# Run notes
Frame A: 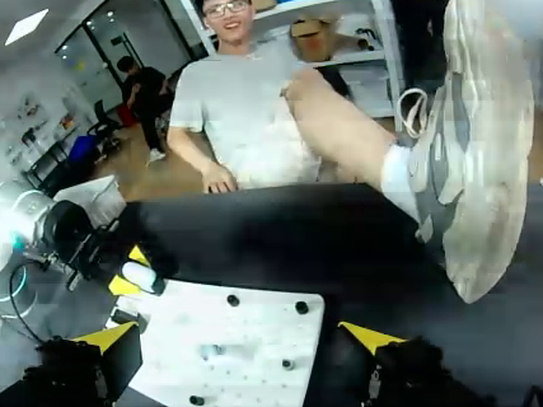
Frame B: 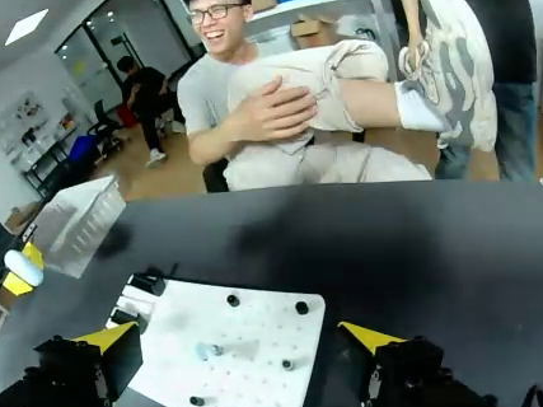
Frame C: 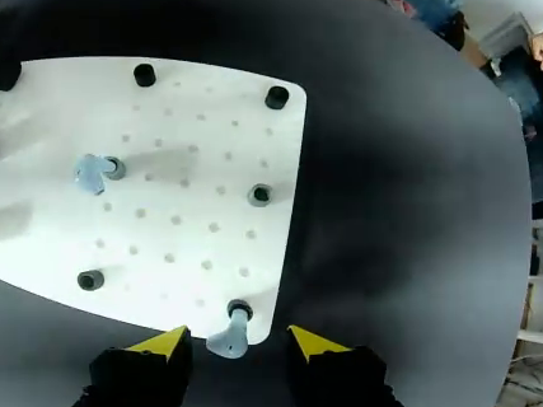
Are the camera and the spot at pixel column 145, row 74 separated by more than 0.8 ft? Nope.
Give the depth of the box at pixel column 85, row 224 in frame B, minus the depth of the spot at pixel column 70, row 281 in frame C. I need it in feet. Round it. 1
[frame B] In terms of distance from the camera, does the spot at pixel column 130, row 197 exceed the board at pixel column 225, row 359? Yep.
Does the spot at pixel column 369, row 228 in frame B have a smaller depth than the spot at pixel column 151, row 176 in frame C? Nope.
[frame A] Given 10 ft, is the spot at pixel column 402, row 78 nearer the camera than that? Yep.
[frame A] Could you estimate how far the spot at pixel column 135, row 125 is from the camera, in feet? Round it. 13
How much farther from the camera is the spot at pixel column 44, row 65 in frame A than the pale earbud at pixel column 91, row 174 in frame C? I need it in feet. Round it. 9
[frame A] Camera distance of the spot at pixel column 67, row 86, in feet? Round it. 11
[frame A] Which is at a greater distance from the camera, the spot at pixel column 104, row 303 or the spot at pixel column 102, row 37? spot at pixel column 102, row 37
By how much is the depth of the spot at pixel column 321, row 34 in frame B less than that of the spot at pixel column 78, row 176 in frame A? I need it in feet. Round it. 4
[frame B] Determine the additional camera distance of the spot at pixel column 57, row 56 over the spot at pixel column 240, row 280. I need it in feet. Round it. 9
